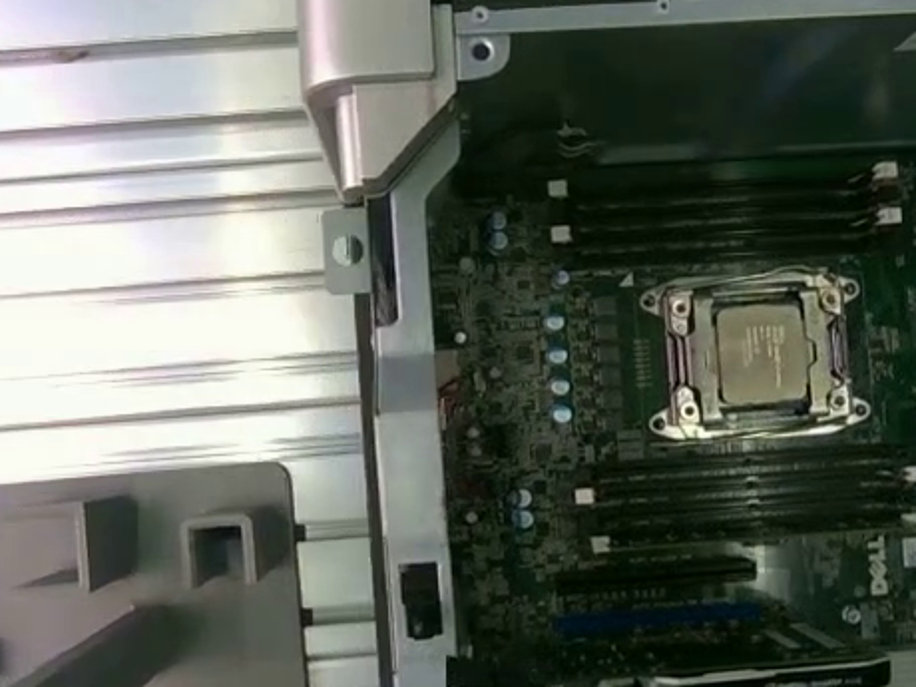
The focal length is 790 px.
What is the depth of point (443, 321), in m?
0.358
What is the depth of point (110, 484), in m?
0.367
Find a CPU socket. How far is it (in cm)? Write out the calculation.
Pixel: (757, 343)
Edge pixels: (667, 361), (846, 349)
Span in pixels = √((846 − 667)² + (361 − 349)²) = 179 px
Actual span ≈ 8.3 cm
Distance from the camera = focal length × actual span / span in pixels = 790 × 8.3 / 179 = 36.6 cm
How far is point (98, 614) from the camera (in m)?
0.361
